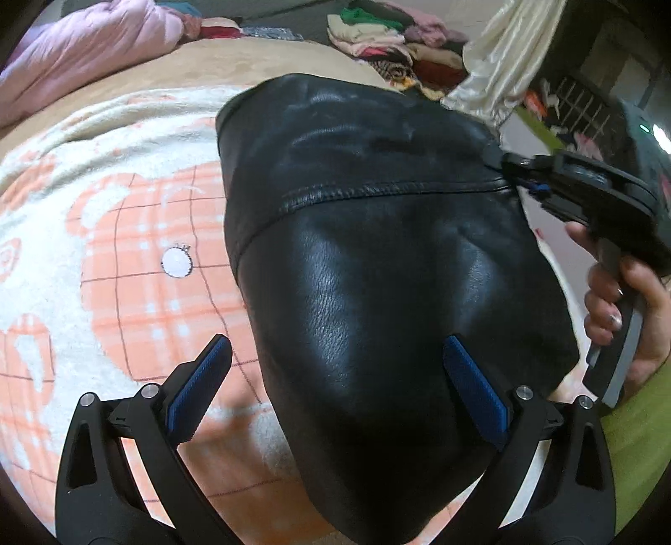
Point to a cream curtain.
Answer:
[511, 50]

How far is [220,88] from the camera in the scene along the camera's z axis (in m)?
0.358

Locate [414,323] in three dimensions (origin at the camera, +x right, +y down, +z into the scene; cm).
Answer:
(3.3, 2.4, 10.2)

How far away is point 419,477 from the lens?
0.078 metres

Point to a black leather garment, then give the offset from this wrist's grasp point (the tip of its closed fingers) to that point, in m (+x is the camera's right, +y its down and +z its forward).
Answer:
(377, 251), offset (0.018, -0.041, -0.021)

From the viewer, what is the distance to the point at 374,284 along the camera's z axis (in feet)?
0.342

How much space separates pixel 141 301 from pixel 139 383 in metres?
0.059

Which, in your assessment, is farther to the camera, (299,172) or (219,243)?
(219,243)

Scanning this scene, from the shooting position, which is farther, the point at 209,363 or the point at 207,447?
the point at 207,447

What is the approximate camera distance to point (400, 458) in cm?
8.0

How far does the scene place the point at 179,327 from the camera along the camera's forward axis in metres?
0.147

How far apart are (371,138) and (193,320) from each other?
163 millimetres

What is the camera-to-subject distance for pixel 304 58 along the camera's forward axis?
0.749 meters

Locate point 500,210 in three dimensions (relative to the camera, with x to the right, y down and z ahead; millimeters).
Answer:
(110, -38, 144)

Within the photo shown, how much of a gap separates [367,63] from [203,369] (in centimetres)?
156.9

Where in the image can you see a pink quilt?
(83,55)

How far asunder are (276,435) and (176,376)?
3.36 inches

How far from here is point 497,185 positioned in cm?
15.3

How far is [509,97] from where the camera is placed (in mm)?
1142

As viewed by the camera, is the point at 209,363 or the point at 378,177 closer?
the point at 209,363
